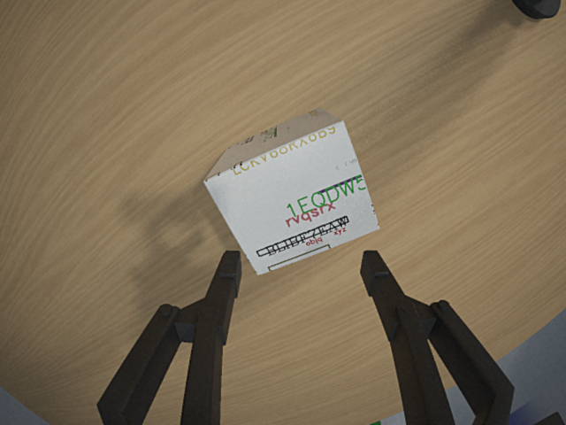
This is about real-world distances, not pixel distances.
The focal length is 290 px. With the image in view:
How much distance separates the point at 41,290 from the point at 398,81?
526mm

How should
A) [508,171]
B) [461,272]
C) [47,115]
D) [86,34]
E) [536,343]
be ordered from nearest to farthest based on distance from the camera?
1. [86,34]
2. [47,115]
3. [508,171]
4. [461,272]
5. [536,343]

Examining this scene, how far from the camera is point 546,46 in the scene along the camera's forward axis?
0.190m

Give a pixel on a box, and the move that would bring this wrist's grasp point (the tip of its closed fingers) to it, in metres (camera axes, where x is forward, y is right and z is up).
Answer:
(293, 191), offset (0.034, -0.003, 0.035)

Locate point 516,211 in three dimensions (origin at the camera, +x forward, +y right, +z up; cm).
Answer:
(27.6, 28.8, 0.2)

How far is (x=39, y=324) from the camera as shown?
0.353 m

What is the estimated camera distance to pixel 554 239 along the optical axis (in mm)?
299

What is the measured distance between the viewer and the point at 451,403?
1836 mm

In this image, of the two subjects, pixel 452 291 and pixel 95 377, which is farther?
pixel 95 377

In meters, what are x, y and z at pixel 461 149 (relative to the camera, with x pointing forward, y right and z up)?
(0.246, 0.176, 0.063)

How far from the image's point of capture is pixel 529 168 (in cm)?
25.3

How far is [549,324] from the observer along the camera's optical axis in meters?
1.498

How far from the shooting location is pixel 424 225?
0.280 meters

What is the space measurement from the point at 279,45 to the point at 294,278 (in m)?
0.227

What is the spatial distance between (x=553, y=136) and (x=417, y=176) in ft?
0.681

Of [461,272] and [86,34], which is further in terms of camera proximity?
[461,272]

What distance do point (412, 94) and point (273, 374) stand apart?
397 mm

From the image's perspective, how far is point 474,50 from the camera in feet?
0.667
